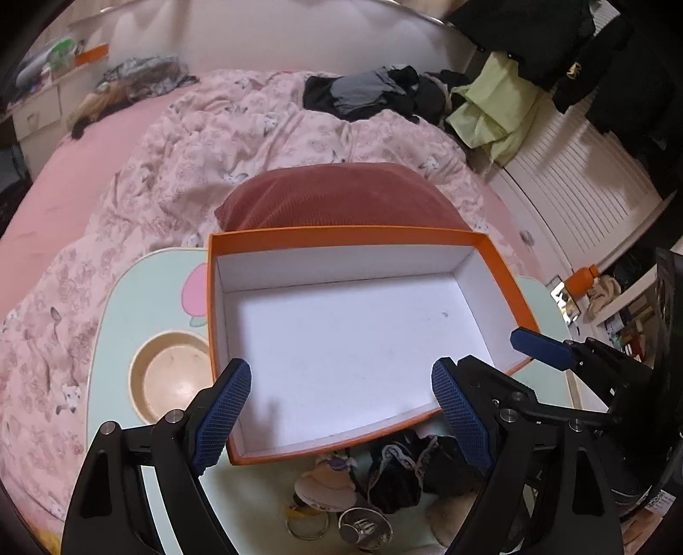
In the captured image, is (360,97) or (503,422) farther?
(360,97)

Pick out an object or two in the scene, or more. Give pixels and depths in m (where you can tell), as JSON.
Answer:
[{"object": "round metal tin", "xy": [365, 530]}, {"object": "metal ring", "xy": [307, 523]}, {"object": "orange box", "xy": [504, 281], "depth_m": 0.212}, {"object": "pale green table", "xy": [124, 308], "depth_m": 0.161}, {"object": "crumpled black lace-edged pouch", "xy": [406, 469]}]

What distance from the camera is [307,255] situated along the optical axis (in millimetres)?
183

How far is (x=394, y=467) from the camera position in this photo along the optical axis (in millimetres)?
136

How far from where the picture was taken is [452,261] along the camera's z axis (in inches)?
10.05

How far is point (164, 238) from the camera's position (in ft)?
1.144

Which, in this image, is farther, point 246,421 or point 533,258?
point 533,258

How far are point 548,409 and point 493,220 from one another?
852 mm

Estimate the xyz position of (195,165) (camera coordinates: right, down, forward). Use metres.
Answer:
(-0.268, -0.231, 0.390)

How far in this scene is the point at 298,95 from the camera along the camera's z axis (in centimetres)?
71.8

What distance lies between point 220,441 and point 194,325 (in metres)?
0.124

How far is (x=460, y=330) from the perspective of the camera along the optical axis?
238 millimetres

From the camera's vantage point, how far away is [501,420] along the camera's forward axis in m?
0.064

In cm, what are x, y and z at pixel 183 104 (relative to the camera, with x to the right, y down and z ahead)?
(-47.9, -56.6, 54.0)

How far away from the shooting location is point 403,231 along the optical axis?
19.3cm

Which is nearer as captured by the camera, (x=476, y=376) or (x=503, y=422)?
(x=503, y=422)

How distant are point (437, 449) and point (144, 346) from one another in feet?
0.709

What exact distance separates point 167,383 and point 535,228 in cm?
110.2
